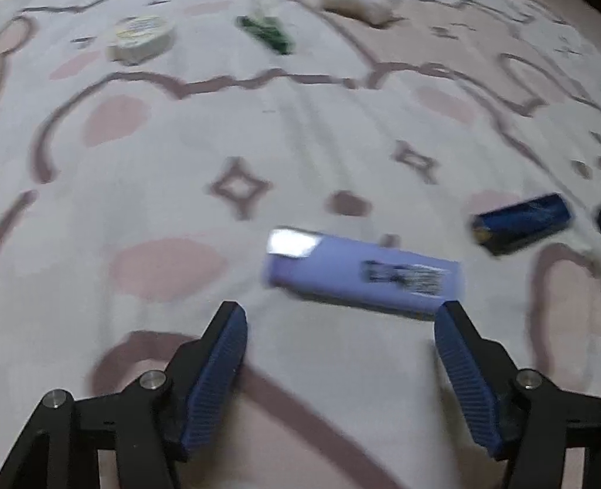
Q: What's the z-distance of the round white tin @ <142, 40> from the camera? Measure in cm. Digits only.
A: 21.1
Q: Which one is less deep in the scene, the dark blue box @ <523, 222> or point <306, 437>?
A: point <306, 437>
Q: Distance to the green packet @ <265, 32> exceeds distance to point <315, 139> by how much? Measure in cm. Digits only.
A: 5.3
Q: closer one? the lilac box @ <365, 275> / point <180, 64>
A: lilac box @ <365, 275>
